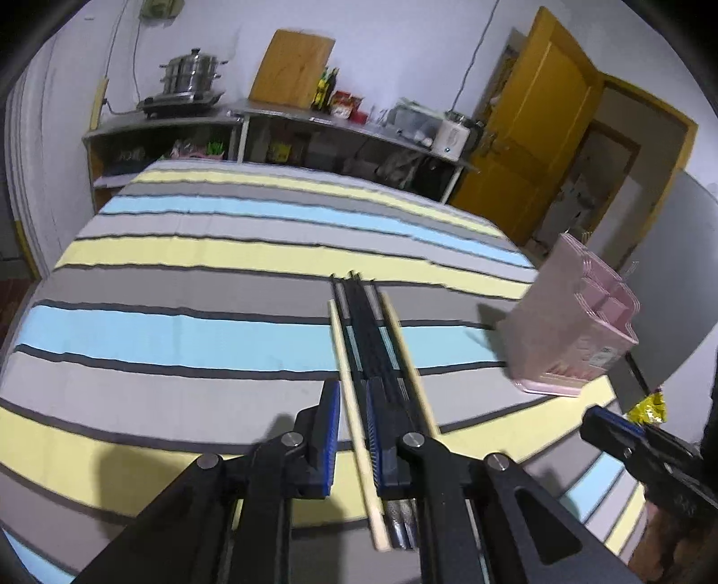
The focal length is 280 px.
Input: How far from the spot at [289, 197] is the spot at [442, 209]?
Options: 32.8cm | 8.6cm | 13.4cm | 20.9cm
Output: 32.8cm
Input: What distance separates the spot at [171, 307] from the camera?
Options: 10.3cm | 18.3cm
Output: 18.3cm
Input: Need the farther of the spot at [261, 155] and the spot at [289, 197] from the camera.
Options: the spot at [289, 197] | the spot at [261, 155]
Output: the spot at [261, 155]
Input: How far does the camera sit from the spot at [369, 270]?
Options: 29.0cm | 17.3cm | 10.3cm
Output: 29.0cm
Input: 80cm: is the spot at [442, 209] farther than that from the camera?
Options: No | Yes
Output: No
